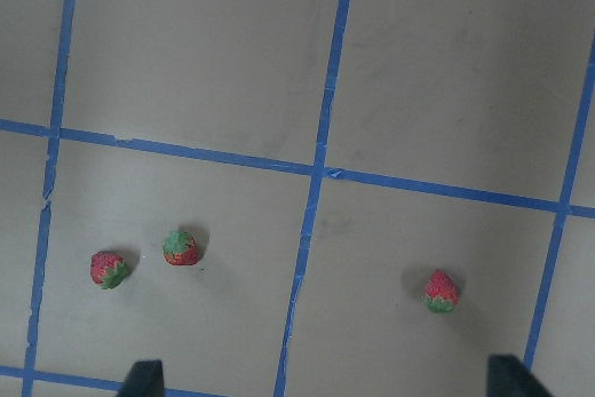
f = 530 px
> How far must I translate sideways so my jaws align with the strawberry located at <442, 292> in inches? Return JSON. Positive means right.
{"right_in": 5.1}
